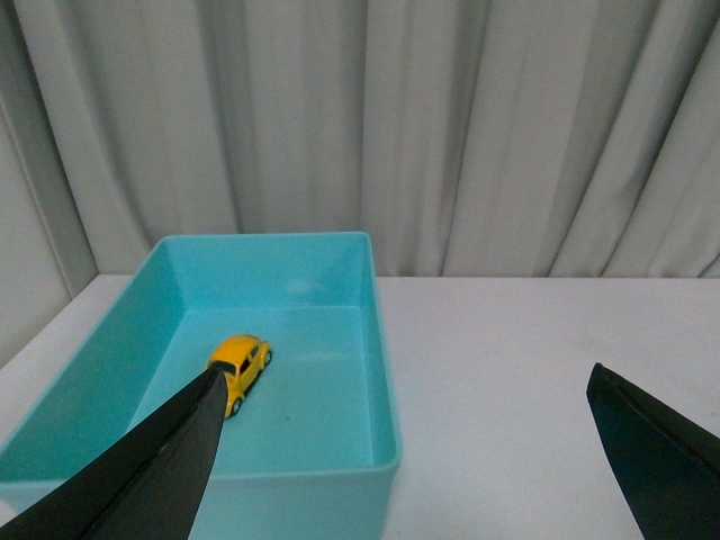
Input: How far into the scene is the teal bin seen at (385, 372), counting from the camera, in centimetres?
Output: It's 30.4 centimetres away.
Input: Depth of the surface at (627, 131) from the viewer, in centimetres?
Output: Approximately 48.1 centimetres.
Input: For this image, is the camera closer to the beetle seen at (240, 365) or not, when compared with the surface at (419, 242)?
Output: Yep
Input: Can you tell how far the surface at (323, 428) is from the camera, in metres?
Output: Roughly 0.397 metres.
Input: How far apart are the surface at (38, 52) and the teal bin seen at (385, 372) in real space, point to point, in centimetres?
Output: Best guess: 45.8 centimetres.
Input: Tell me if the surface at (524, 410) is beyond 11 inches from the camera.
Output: Yep
